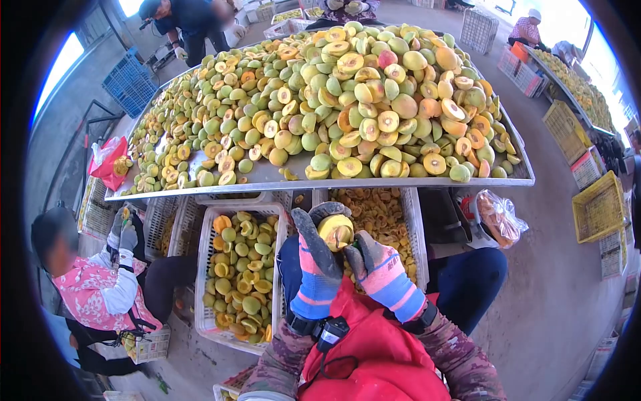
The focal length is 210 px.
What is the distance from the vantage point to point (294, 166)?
604 mm

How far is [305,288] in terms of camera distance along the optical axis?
0.876 feet

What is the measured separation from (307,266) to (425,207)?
671mm

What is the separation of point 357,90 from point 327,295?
438 mm

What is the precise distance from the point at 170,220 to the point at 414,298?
4.273 feet

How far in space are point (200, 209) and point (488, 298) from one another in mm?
1243

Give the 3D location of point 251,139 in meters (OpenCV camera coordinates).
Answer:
(-0.273, -0.204, 0.594)

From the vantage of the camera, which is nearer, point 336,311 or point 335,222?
point 335,222

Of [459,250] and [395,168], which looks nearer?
[395,168]

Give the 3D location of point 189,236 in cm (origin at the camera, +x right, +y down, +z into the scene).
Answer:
(-75.9, 17.4, 85.1)

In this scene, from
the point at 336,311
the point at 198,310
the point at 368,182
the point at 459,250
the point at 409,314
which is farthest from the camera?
the point at 459,250

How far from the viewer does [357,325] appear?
1.346ft

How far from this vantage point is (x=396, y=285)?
11.00 inches

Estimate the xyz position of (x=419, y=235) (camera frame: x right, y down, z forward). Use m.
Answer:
(0.264, 0.104, 0.611)

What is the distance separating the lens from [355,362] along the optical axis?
0.310 meters

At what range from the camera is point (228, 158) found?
23.86 inches

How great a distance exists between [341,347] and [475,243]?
28.28 inches

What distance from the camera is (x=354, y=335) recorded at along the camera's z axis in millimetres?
386

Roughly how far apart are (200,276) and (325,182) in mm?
609

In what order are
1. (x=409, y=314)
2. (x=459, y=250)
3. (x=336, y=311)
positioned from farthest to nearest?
(x=459, y=250) > (x=336, y=311) > (x=409, y=314)

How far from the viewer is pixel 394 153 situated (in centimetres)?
50.3

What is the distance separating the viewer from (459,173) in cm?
45.0

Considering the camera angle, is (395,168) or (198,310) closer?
(395,168)
